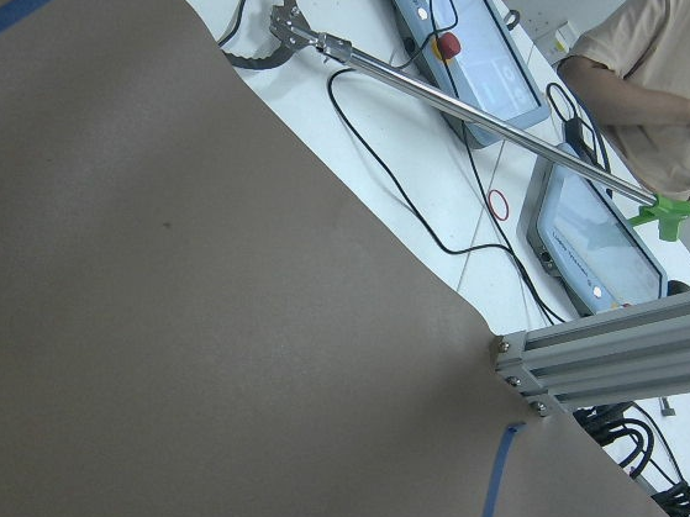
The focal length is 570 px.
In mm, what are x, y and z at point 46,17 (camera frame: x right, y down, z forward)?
(-150, -121, 284)

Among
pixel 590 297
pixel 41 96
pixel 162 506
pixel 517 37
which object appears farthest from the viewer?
pixel 517 37

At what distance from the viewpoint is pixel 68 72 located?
28.4 cm

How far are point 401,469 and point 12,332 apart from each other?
0.741 feet

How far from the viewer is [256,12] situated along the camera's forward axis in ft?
1.790

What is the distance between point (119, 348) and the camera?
258mm

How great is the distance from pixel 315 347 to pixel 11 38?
0.722 ft

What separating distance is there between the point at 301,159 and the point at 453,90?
1.212 feet

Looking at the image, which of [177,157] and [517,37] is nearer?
[177,157]

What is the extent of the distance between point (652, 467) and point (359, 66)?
62.8cm

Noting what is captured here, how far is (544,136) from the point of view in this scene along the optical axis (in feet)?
2.871

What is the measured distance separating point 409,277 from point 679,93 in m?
1.111

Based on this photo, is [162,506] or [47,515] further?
[162,506]

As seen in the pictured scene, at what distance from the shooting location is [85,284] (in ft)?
0.844

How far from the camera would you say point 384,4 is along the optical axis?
69.8 centimetres

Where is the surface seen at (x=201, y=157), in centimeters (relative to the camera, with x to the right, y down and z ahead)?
(-8.0, -5.7, 32.1)

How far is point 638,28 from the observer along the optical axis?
47.36 inches

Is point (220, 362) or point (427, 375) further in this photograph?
point (427, 375)

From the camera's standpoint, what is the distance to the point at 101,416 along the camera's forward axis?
0.244m

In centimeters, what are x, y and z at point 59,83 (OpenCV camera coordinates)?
(-14.0, -8.6, 27.9)

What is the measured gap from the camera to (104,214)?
0.896ft

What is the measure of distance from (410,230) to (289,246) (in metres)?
0.278

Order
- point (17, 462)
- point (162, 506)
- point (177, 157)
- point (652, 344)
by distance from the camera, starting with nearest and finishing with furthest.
point (17, 462)
point (162, 506)
point (177, 157)
point (652, 344)
